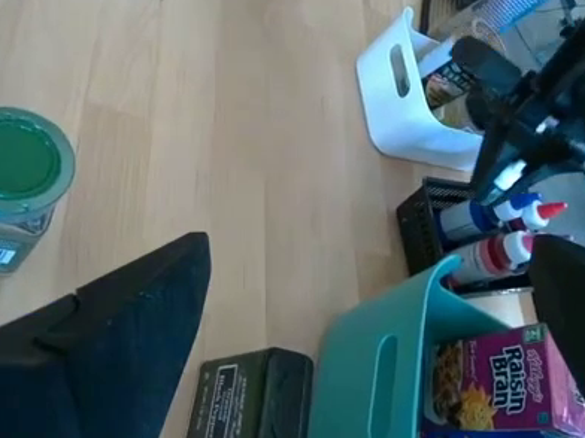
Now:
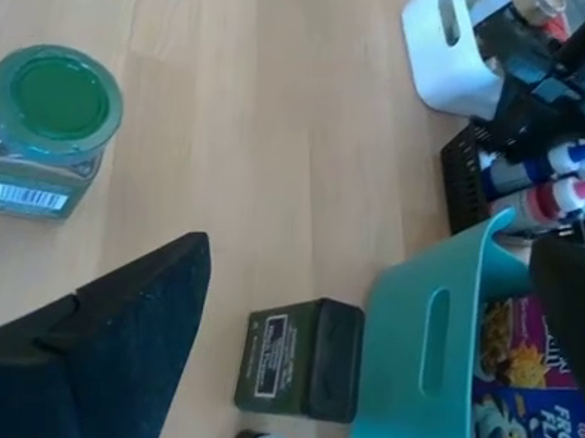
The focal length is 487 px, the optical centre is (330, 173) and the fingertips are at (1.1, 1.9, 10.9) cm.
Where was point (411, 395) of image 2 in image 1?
out of view
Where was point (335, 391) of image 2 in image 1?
out of view
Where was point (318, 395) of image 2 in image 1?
out of view
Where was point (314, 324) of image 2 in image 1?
[263, 374]
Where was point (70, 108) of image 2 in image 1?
[21, 168]
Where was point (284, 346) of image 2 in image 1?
[233, 397]
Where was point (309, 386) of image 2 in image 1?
out of view
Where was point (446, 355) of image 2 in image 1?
[393, 401]
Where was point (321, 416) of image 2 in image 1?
out of view
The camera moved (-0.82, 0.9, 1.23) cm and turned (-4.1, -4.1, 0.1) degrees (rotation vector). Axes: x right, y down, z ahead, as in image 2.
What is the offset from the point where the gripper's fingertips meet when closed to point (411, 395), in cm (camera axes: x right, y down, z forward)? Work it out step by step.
In image 1: out of view, so can't triangulate
Depth ≈ 27.2 cm
Right of the camera = (x - centre x) × depth / focal length = (411 - 330) × 27.2 / 487 = 4.5 cm
Down from the camera = (y - centre y) × depth / focal length = (395 - 173) × 27.2 / 487 = 12.4 cm
Offset = (right, down, depth) - fingertips = (4.5, 12.4, 27.2) - (1.1, 1.9, 10.9) = (3.4, 10.5, 16.3) cm
Between the fingers? no
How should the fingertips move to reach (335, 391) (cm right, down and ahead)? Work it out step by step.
In image 1: out of view, so can't triangulate
Depth ≈ 23.4 cm
Right of the camera = (x - centre x) × depth / focal length = (335 - 330) × 23.4 / 487 = 0.2 cm
Down from the camera = (y - centre y) × depth / focal length = (391 - 173) × 23.4 / 487 = 10.5 cm
Offset = (right, down, depth) - fingertips = (0.2, 10.5, 23.4) - (1.1, 1.9, 10.9) = (-0.9, 8.6, 12.5) cm
Between the fingers? no
